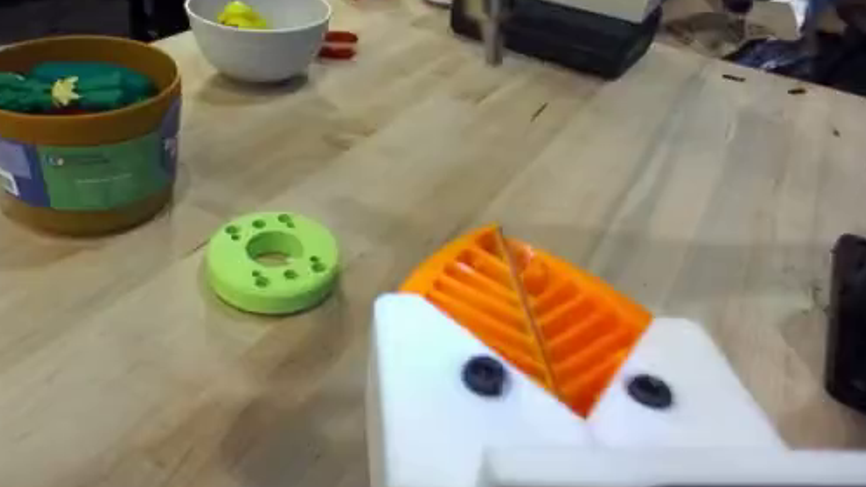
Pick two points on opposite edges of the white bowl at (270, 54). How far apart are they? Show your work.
True size ≈ 12.9 cm
Edges: (193, 33), (324, 33)
Size in the image = 324 − 193 = 131 px
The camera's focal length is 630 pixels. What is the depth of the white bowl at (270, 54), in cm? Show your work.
Depth = focal length × true size / size in the image = 630 × 12.9 / 131 = 62.0 cm
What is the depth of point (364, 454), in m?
0.324
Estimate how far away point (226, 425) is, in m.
0.331
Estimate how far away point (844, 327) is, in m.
0.413
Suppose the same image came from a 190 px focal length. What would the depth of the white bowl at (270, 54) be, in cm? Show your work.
Depth = focal length × true size / size in the image = 190 × 12.9 / 131 = 18.7 cm
